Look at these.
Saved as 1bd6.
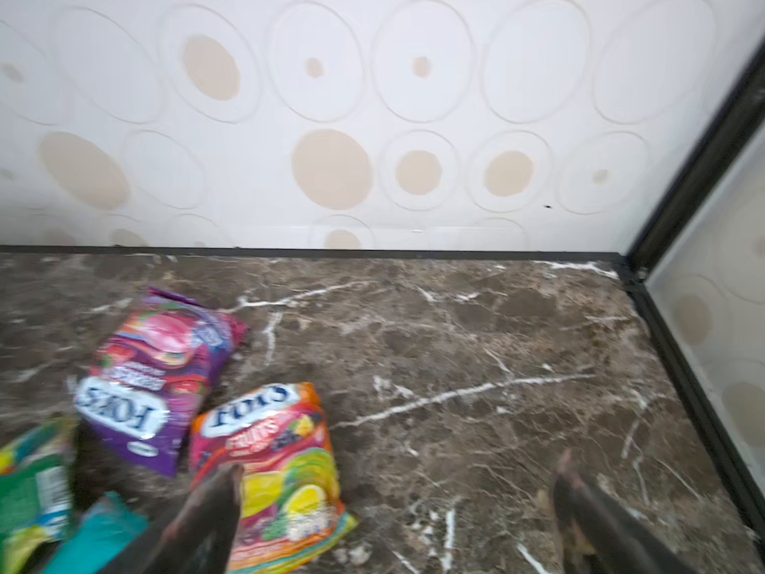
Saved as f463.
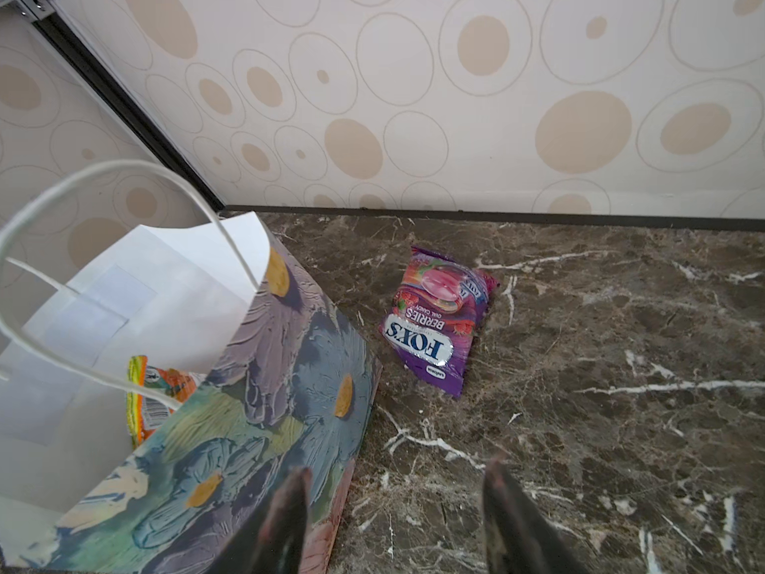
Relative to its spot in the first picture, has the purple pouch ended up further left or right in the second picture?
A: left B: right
B
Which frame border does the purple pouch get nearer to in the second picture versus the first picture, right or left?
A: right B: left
A
